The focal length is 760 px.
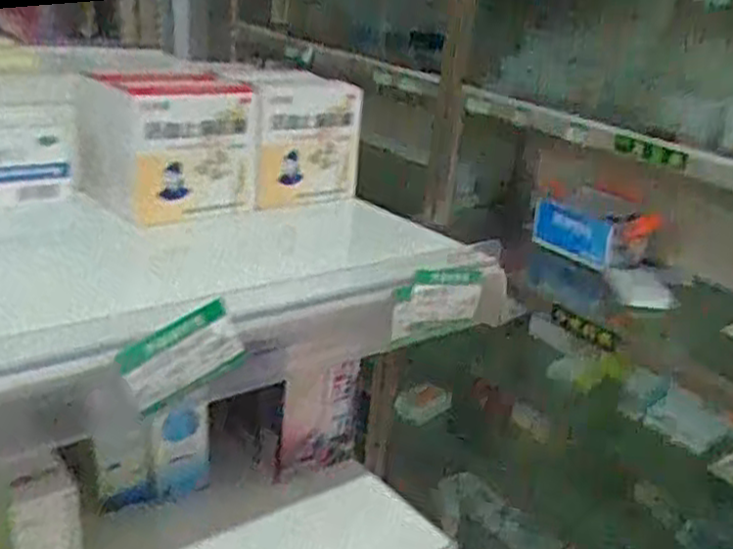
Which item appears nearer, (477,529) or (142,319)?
(142,319)

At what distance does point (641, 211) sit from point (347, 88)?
1233 mm

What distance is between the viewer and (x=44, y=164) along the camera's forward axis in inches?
21.22

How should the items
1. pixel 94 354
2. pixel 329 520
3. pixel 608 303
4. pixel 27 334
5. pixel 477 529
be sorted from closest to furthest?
1. pixel 94 354
2. pixel 27 334
3. pixel 329 520
4. pixel 608 303
5. pixel 477 529

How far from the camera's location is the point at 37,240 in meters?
0.549

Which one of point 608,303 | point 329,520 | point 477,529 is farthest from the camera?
point 477,529

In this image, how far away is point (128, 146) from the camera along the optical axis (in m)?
0.511

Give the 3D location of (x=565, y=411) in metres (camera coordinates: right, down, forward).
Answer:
(0.425, 0.293, 1.624)

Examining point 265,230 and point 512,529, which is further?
point 512,529

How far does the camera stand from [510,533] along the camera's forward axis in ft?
5.469

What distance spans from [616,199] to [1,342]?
1.473 m

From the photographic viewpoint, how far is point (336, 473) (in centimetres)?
68.8

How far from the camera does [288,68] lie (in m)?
0.709

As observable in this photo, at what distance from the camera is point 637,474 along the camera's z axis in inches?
55.07

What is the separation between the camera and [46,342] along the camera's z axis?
56.7 cm

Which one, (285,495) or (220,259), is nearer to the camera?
(220,259)

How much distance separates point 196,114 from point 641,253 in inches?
58.30

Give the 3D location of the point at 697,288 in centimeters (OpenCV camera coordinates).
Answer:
(70.6, 2.9, 162.0)

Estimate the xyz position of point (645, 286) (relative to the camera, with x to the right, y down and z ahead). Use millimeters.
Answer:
(639, 27, 1738)

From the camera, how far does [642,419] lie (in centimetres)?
155.1

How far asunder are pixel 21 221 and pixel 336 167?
0.241 m

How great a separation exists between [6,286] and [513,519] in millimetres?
1358

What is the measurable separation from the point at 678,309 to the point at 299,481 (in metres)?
1.133
